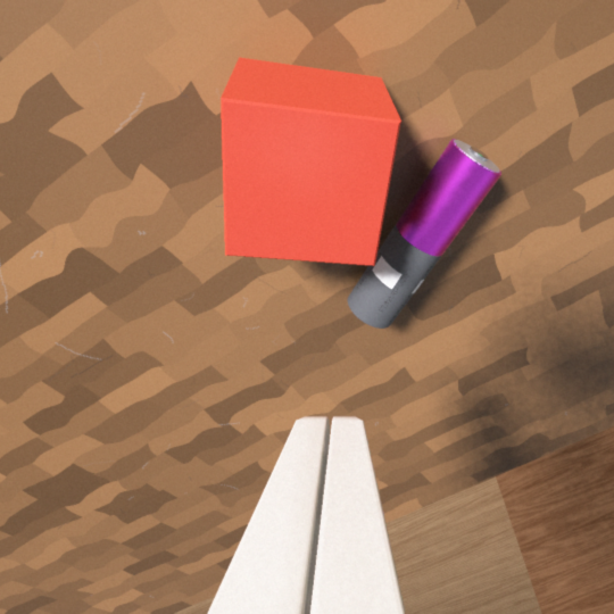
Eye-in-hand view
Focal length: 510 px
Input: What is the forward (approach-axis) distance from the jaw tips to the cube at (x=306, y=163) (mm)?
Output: 52
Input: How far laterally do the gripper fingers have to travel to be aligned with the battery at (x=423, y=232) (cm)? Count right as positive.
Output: 2.2
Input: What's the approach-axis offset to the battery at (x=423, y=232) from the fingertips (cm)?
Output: 7.6
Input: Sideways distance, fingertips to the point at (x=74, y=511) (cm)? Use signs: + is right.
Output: -14.2
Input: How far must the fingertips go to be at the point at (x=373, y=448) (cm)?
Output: 16.0
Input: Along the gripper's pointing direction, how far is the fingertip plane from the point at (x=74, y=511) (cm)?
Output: 6.2
